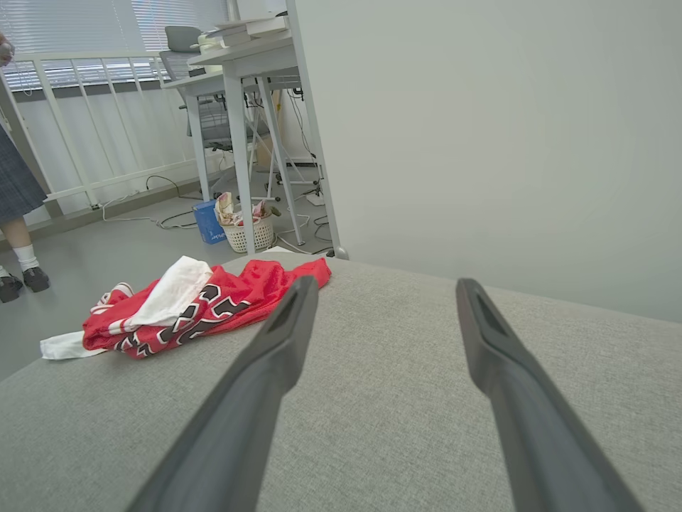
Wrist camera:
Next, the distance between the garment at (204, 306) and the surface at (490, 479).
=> 32.4 cm
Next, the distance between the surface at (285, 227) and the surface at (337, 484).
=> 167.6 cm
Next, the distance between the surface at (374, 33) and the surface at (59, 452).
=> 69.8 cm
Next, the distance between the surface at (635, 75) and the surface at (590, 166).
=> 12.0 cm
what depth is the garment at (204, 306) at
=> 40.4 cm
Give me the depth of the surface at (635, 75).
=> 38.4 cm
